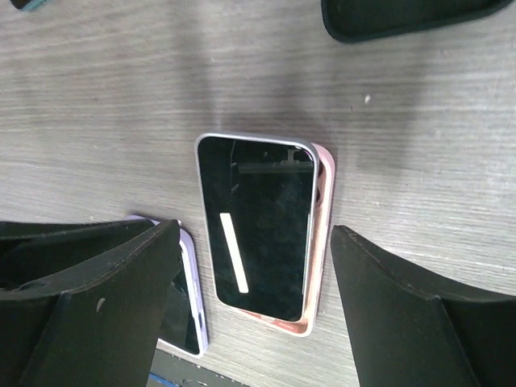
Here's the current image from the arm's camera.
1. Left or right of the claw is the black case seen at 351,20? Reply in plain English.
Looks like right.
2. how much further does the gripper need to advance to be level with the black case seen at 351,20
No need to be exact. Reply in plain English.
Around 7 centimeters forward.
